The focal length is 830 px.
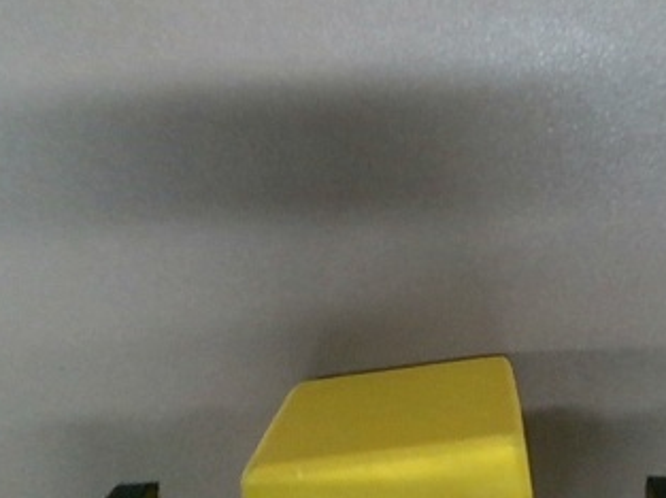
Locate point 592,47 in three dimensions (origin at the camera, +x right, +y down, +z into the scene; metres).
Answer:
(0.055, -0.043, 0.168)

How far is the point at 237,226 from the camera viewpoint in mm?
186

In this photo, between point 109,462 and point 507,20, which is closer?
point 507,20

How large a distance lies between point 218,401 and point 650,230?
10.4cm

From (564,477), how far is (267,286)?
81 millimetres

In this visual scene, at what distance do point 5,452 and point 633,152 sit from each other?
0.157 metres

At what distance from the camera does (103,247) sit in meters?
0.191

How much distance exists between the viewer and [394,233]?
0.596 feet

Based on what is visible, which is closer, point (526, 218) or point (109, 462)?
point (526, 218)

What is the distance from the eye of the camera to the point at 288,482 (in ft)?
0.475

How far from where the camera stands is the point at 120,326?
0.636ft

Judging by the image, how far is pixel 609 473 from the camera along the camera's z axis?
18.5 cm

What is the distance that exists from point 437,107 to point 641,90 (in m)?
0.044

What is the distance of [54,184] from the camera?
190 millimetres

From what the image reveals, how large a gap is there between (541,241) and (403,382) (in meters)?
0.043

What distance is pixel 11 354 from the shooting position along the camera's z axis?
199mm

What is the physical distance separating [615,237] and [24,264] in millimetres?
131

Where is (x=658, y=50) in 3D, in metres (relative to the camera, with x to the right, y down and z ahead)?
(0.069, -0.042, 0.166)

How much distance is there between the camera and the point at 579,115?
0.560ft

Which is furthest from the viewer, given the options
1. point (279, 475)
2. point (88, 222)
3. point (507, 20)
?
point (88, 222)

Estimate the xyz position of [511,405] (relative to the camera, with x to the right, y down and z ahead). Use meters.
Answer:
(0.034, 0.029, 0.153)

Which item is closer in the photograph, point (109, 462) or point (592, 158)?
point (592, 158)

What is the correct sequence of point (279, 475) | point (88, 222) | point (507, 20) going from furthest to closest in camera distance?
1. point (88, 222)
2. point (507, 20)
3. point (279, 475)
